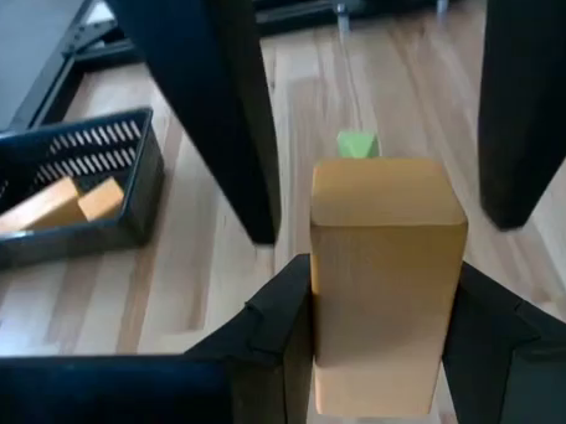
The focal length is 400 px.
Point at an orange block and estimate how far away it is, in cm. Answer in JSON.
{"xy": [50, 211], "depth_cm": 29.1}
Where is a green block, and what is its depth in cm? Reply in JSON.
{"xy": [355, 139], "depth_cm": 30.3}
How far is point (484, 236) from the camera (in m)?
0.263
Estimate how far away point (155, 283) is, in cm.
28.1
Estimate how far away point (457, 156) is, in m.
0.306
